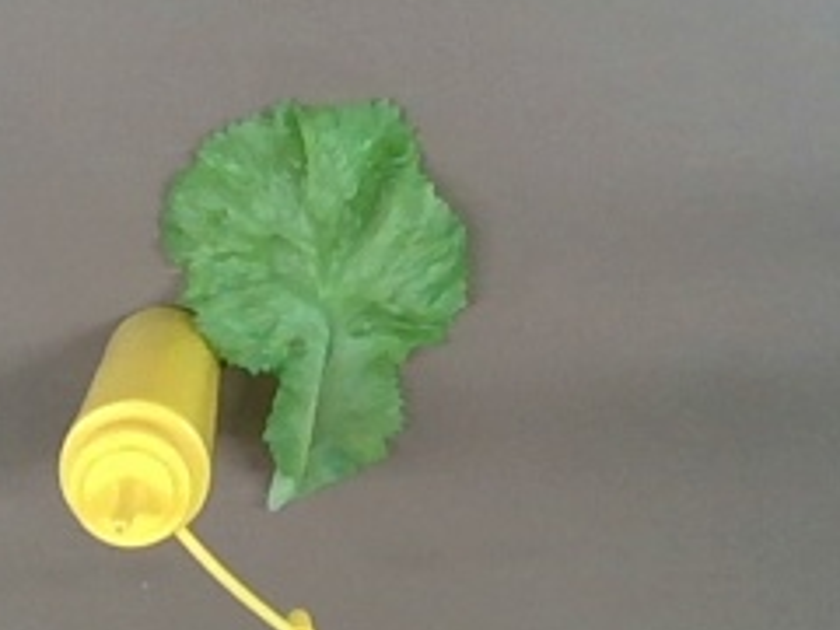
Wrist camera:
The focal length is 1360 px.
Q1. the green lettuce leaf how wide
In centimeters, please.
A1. 10.8 cm.

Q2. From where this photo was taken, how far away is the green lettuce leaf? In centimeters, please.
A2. 53.9 cm.

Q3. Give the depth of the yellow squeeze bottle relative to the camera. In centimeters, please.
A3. 41.5 cm.

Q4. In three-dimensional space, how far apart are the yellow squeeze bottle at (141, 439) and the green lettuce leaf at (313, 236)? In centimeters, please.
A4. 15.0 cm.

